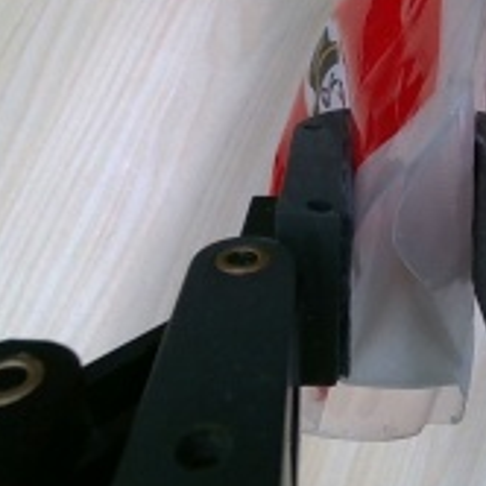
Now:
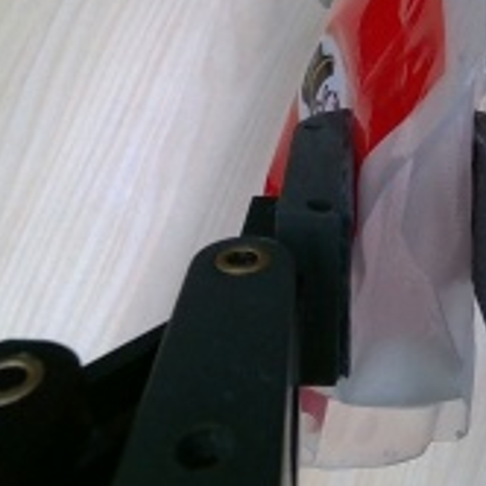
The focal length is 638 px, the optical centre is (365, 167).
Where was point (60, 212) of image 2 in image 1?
[54, 183]
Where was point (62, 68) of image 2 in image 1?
[63, 38]
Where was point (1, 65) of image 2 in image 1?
[0, 33]
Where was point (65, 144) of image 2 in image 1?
[63, 115]
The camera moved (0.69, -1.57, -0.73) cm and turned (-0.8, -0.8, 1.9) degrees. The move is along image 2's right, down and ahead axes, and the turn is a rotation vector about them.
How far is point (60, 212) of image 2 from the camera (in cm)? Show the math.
Same point in image 1: (54, 183)
Lens distortion: small
Corrected for the turn = (54, 183) rotated by (0.8, 0.8, -1.9) degrees = (66, 184)
Disparity in y = 184 - 212 = -28 px
Pixels from centre = 184 - 167 = 17 px
Depth = (focal length * move down - pixels from centre * move ahead) / disparity = (638 * (-1.57) - 17 * (-0.73)) / (-28) = (-1001.66 - (-12.41)) / (-28) = -989.25 / (-28) = 35.3 cm
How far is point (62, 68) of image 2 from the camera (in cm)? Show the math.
Same point in image 1: (63, 38)
Lens distortion: small
Corrected for the turn = (63, 38) rotated by (0.8, 0.8, -1.9) degrees = (69, 39)
Disparity in y = 39 - 68 = -29 px
Pixels from centre = 39 - 167 = -128 px
Depth = (focal length * move down - pixels from centre * move ahead) / disparity = (638 * (-1.57) - (-128) * (-0.73)) / (-29) = (-1001.66 - 93.44) / (-29) = -1095.1 / (-29) = 37.8 cm
